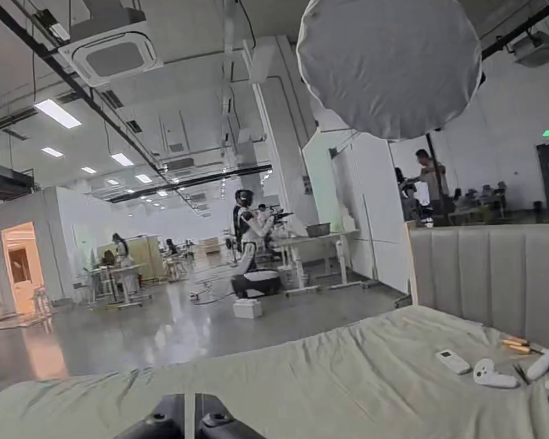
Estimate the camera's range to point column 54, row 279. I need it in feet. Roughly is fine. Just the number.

19

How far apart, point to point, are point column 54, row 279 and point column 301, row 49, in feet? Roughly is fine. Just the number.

23

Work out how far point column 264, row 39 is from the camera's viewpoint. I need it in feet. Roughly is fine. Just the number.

21

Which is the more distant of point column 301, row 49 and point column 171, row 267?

point column 171, row 267

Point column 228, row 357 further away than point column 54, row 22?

No.

